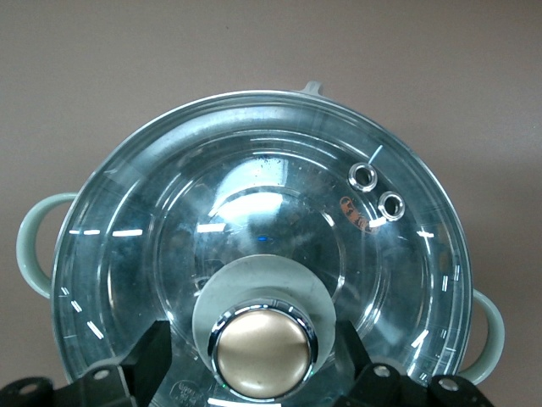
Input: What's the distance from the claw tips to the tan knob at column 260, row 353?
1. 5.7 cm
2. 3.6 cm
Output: 2
